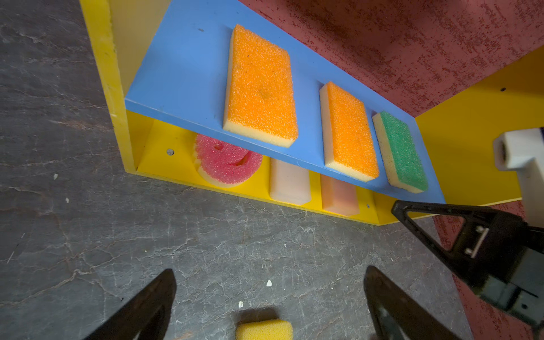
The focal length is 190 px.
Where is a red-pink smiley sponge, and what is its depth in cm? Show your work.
Location: (227, 163)
Endpoints: (196, 155), (252, 174)
Size in the image = √((252 - 196)² + (174 - 155)²) = 59 px
Real size ≈ 8.2 cm
Distance = focal length · real size / size in the image = 190 · 8.2 / 59 = 26.4 cm
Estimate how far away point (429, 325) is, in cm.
6.1
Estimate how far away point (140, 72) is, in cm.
15.2
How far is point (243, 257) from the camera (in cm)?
28.1
